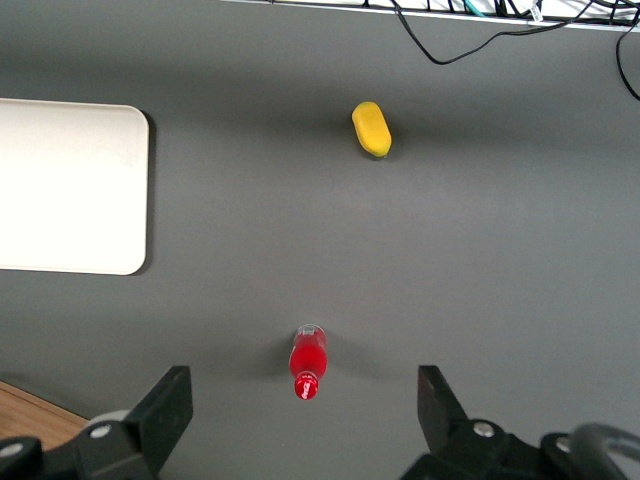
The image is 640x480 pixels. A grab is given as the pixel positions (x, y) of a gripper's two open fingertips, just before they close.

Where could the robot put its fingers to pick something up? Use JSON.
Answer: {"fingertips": [[279, 368], [334, 386]]}

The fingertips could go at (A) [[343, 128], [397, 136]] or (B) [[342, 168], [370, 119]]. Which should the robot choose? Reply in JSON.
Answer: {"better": "A", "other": "finger_hits_object"}

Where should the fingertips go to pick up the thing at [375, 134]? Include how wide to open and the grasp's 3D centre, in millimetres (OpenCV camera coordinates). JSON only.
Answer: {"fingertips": [[351, 140], [388, 124]], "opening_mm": 63, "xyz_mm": [70, -169, 603]}

